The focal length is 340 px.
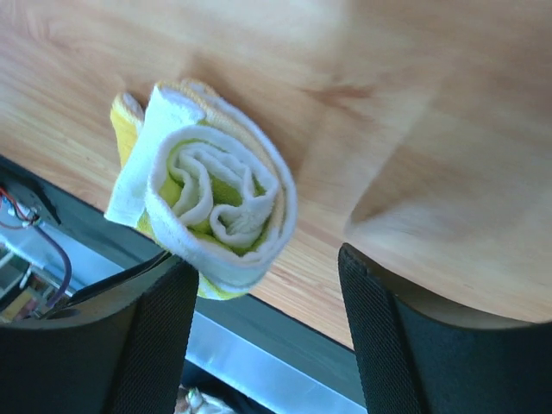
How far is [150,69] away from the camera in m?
0.137

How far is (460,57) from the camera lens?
81 mm

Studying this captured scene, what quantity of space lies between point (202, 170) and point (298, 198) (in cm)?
5.0

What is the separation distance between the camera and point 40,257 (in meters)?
0.665

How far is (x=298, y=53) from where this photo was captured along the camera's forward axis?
10.1 cm

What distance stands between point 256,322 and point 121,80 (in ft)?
0.778

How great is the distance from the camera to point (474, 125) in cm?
9.2

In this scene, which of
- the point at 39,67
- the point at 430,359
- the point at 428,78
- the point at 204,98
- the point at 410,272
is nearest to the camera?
the point at 430,359

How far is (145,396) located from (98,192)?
0.222 metres

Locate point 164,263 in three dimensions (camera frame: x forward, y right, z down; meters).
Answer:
(0.116, -0.038, 0.020)

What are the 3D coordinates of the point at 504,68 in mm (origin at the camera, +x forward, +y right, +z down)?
(79, 56, -33)

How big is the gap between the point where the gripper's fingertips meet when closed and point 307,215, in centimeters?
2.6

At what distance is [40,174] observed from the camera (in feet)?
1.012

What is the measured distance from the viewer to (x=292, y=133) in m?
0.125

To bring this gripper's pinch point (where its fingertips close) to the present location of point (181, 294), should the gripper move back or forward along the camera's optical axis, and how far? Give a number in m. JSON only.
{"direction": "back", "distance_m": 0.030}

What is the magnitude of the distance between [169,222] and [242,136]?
1.61 inches

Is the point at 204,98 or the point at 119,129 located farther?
the point at 119,129

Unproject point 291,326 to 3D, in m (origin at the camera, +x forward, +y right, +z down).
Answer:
(0.277, 0.016, 0.100)

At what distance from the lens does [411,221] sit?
130mm

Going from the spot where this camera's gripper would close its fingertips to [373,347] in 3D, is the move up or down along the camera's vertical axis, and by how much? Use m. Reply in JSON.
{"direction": "down", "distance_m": 0.023}

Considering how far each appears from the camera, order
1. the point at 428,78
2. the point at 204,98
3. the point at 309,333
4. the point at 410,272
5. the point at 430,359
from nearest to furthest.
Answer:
the point at 430,359, the point at 428,78, the point at 204,98, the point at 410,272, the point at 309,333

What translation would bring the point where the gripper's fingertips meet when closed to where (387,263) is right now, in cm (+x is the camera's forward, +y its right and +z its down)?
(0.8, 5.5, 0.7)

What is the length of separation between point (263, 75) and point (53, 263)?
696 millimetres

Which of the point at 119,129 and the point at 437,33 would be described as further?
the point at 119,129

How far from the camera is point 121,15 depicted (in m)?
0.123

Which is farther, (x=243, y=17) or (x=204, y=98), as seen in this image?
(x=204, y=98)

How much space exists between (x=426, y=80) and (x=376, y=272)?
58mm
